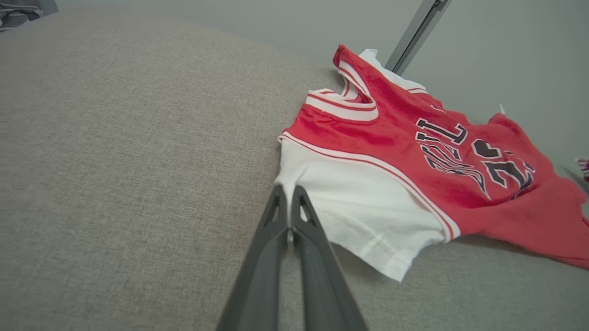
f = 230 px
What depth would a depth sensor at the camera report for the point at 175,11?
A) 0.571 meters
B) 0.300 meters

A

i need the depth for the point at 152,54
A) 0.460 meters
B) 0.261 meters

B

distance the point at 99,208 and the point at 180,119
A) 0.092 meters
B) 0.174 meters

A

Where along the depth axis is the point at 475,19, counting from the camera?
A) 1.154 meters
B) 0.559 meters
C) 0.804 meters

B

